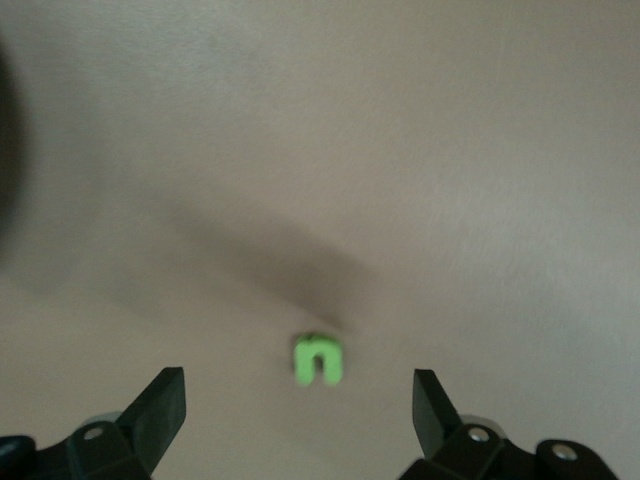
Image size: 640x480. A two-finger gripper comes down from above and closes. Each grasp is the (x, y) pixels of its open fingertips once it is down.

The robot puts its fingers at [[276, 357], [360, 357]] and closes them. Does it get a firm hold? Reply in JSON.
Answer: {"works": true}

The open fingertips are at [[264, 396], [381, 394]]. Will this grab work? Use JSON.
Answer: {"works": false, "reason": "misses"}

